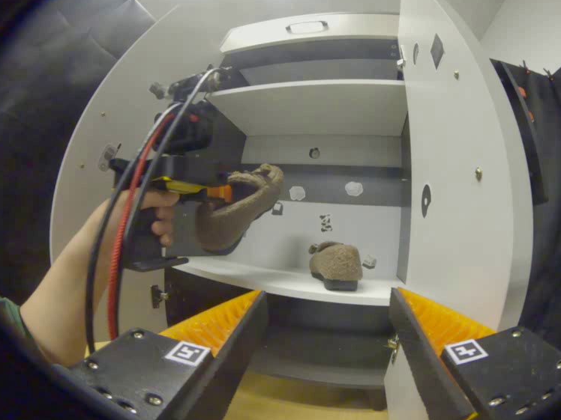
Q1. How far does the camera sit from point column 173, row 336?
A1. 0.090 metres

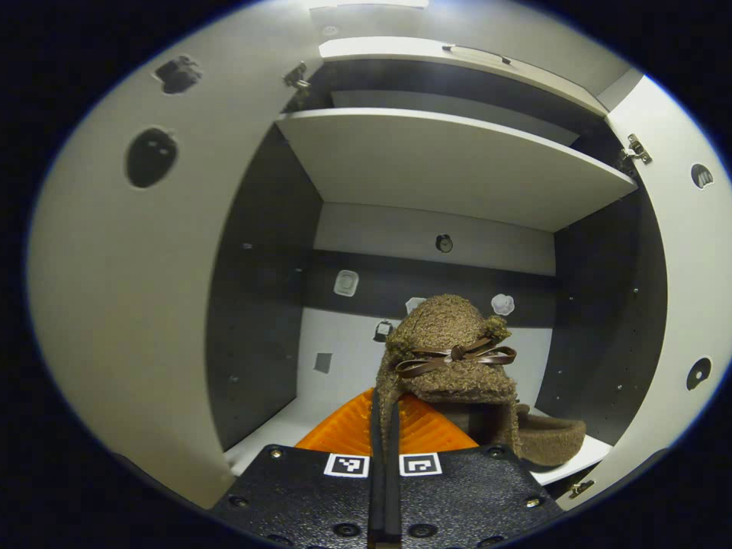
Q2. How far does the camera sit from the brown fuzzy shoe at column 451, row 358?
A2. 0.122 metres

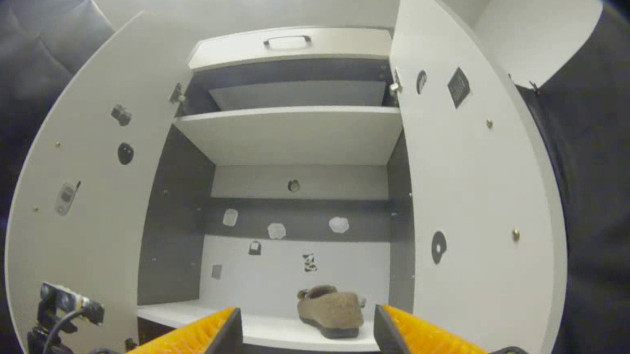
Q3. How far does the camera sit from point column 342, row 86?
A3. 0.627 metres

